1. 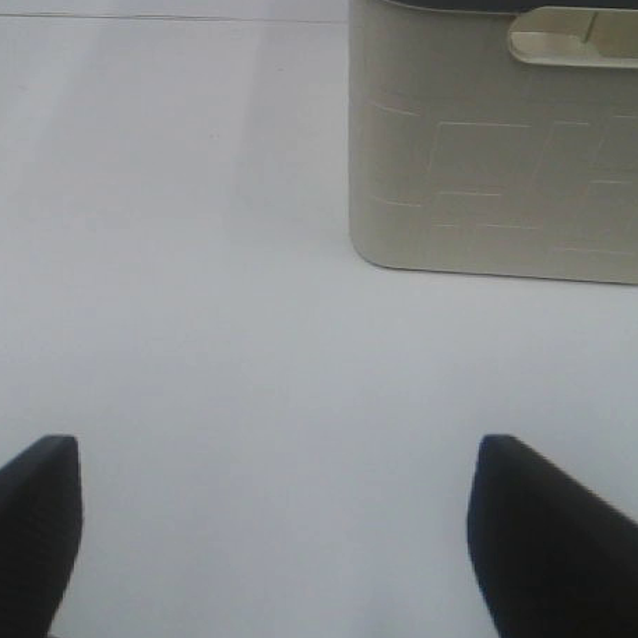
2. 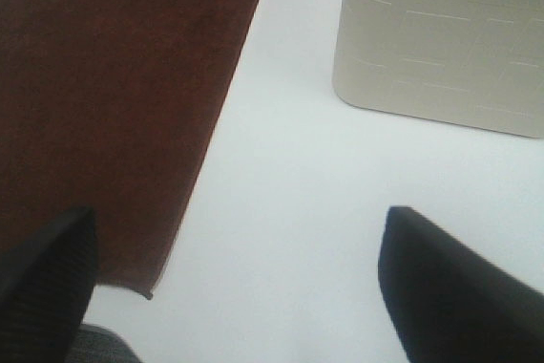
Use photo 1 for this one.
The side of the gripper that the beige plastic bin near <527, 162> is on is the right.
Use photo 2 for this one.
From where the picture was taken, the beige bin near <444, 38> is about 38.4 cm away.
